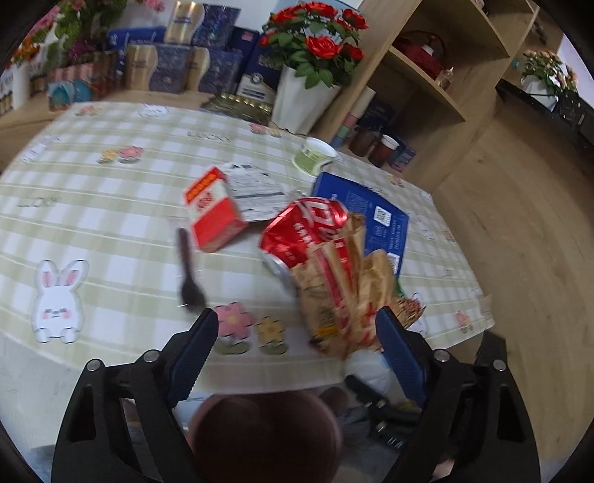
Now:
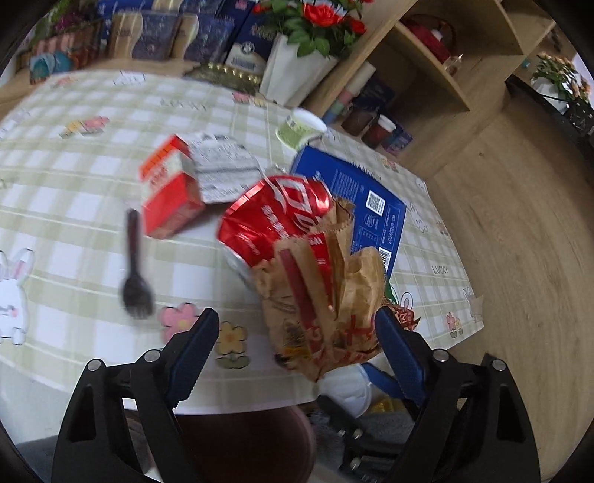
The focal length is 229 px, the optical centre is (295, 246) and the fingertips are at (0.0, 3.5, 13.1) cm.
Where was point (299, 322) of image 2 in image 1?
[330, 304]
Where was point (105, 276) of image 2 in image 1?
[162, 283]
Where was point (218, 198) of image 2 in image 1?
[256, 218]
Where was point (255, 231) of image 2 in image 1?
[290, 242]
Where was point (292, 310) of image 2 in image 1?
[324, 295]
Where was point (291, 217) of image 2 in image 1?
[316, 231]
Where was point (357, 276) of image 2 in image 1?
[370, 272]
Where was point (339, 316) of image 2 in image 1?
[358, 302]
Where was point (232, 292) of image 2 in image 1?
[270, 294]
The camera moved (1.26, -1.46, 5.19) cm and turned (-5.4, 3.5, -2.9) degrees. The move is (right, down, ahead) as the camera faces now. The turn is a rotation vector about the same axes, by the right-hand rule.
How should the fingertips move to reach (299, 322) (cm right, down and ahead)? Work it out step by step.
Same point in image 1: (330, 304)
Lens distortion: small
Corrected for the turn = (330, 304) rotated by (5.4, -3.5, 2.9) degrees = (313, 282)
Disparity in y = 282 − 322 = -40 px
Pixels from centre = 282 − 246 = 36 px
Depth = (focal length × move down − pixels from centre × move ahead) ÷ disparity = (229 × (-1.46) − 36 × 5.19) ÷ (-40) = (-334.34 − 186.84) ÷ (-40) = -521.18 ÷ (-40) = 13.0 cm
Right of the camera ≈ 0.3 cm
Down from the camera ≈ 4.5 cm
Offset = (right, down, depth) − fingertips = (0.3, 4.5, 13.0) − (0.0, 3.5, 13.1) = (0.3, 1.0, -0.1) cm
If I closed now, would that point be between the fingertips? yes
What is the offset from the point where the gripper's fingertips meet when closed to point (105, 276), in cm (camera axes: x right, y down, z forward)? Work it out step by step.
Same point in image 1: (162, 283)
Lens distortion: too large to triangulate
Depth by eye ≈ 14.2 cm
Right of the camera ≈ -15.9 cm
Down from the camera ≈ 2.5 cm
Offset = (right, down, depth) − fingertips = (-15.9, 2.5, 14.2) − (0.0, 3.5, 13.1) = (-15.9, -1.0, 1.1) cm
If I closed now, would that point be between the fingertips? no
